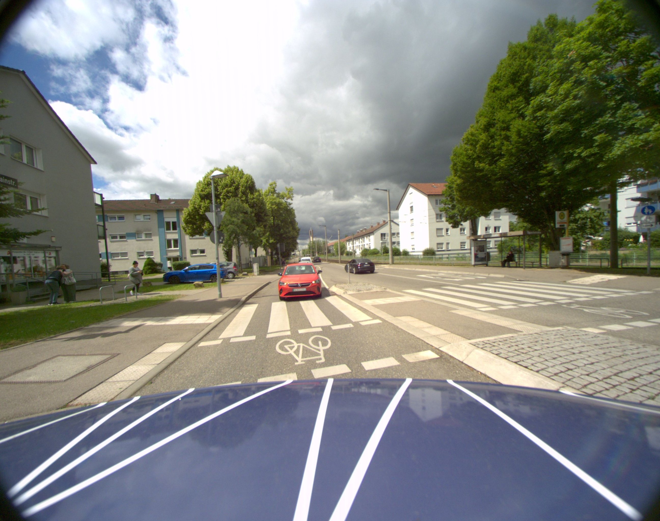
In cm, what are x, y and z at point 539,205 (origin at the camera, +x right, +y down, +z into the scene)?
(1279, -351, 1425)

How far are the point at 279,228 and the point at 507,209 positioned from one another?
39.6 meters

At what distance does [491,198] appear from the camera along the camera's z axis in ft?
52.7

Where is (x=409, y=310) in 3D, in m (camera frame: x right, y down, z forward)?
(2.27, 1.36, 6.70)

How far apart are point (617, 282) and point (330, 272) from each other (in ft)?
63.0

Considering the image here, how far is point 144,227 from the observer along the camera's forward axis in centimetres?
3316

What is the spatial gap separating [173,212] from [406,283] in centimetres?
3502

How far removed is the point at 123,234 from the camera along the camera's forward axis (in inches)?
1298

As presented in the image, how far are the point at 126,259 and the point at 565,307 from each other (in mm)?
44548

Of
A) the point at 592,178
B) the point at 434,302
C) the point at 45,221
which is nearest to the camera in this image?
the point at 434,302

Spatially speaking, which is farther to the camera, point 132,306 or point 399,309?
point 132,306

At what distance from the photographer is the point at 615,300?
6965 mm

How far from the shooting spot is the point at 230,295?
11.2 m

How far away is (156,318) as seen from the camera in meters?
6.95

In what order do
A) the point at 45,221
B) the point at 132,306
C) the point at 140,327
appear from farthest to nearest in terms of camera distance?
the point at 45,221 → the point at 132,306 → the point at 140,327

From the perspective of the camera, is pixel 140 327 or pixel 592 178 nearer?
pixel 140 327

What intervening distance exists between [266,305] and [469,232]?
45.4 meters

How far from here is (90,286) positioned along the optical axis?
57.0ft

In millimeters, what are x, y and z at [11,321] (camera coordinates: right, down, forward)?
(-10288, 1863, 7443)

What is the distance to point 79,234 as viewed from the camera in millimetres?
16584

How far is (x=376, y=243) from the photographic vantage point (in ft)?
234

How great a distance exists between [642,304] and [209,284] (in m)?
20.1

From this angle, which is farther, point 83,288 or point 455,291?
point 83,288
